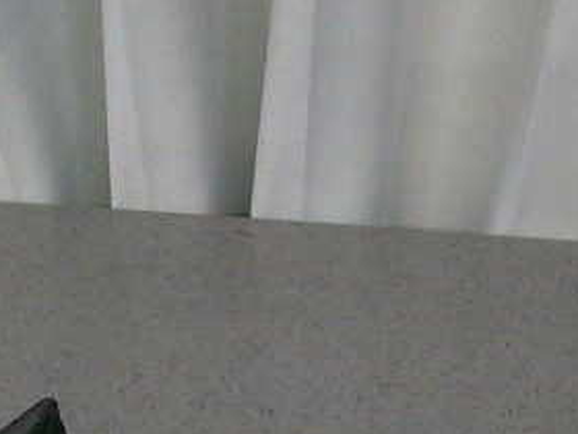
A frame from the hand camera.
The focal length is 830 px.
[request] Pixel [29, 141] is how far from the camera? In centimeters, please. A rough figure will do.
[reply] 69
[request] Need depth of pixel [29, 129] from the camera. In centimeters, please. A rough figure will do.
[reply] 68
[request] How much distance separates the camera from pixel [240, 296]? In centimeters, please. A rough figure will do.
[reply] 60
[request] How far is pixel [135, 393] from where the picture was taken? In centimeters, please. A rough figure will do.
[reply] 51
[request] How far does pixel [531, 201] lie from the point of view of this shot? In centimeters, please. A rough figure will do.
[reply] 66
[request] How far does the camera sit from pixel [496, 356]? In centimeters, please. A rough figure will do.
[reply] 54
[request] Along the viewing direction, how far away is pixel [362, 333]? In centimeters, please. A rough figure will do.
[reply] 56
